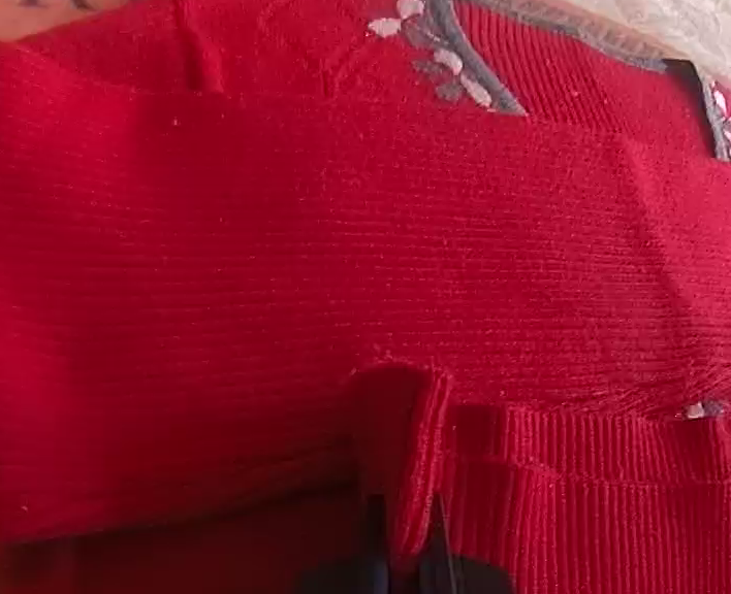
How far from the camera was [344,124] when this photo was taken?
18.6 cm

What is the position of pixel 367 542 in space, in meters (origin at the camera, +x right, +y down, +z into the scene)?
(0.000, 0.041, 0.100)

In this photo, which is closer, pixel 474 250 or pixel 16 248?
pixel 16 248

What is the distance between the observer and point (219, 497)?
0.127 m

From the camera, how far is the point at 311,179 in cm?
17.2

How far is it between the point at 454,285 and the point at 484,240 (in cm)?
1.9

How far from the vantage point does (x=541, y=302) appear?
0.175 m

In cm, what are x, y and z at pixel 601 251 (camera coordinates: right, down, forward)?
(7.5, -1.5, 19.2)

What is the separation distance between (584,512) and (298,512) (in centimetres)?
7.4

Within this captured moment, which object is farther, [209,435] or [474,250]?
[474,250]

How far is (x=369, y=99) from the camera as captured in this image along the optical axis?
0.652 feet

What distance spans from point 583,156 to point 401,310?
0.329 ft

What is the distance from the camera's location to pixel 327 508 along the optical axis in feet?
0.440

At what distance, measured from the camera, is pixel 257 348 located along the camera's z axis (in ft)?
0.475

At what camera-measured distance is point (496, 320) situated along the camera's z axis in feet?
0.551

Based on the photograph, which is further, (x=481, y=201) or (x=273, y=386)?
(x=481, y=201)

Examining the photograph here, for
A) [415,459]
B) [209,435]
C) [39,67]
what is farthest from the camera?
[39,67]

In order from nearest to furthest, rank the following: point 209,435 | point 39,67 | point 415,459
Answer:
1. point 415,459
2. point 209,435
3. point 39,67

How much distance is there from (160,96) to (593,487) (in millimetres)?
164

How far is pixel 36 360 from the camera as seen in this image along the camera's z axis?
0.126 meters

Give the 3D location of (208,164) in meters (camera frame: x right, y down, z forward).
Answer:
(-0.043, -0.036, 0.165)

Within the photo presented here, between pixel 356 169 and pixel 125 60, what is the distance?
0.082 metres

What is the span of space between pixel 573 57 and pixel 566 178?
0.316 feet
